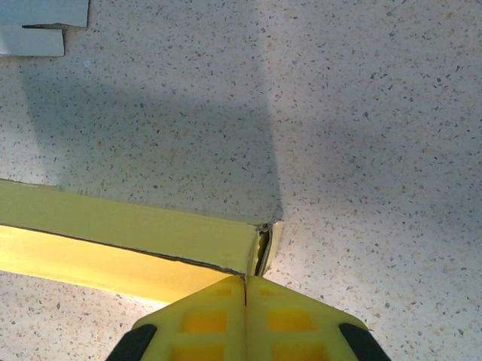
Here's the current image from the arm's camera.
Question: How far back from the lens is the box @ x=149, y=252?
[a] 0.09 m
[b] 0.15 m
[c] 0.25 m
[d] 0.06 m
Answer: [a]

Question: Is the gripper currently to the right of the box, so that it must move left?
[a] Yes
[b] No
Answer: [a]

